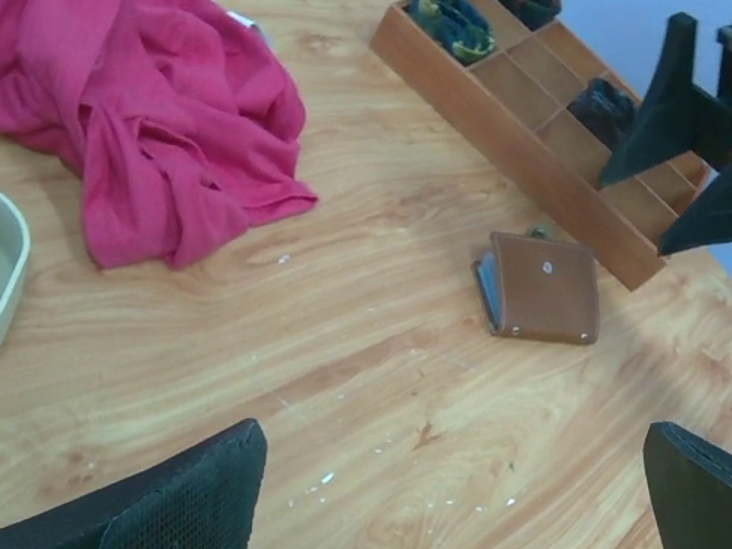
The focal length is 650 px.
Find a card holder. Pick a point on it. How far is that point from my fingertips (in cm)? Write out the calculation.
Where the fingertips would meet: at (455, 425), depth ~ 14.9 cm
Card holder: at (537, 273), depth ~ 51.7 cm
Forward = object depth - fingertip depth = 51.7 - 14.9 = 36.8 cm
Right of the fingertips ~ 6.4 cm
Down from the fingertips ~ -7.5 cm
Total distance = sqrt(forward**2 + right**2 + down**2) = sqrt(36.8**2 + 6.4**2 + (-7.5)**2) = 38.1 cm
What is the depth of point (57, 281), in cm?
34.3
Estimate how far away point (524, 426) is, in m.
0.466
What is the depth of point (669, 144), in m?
0.471
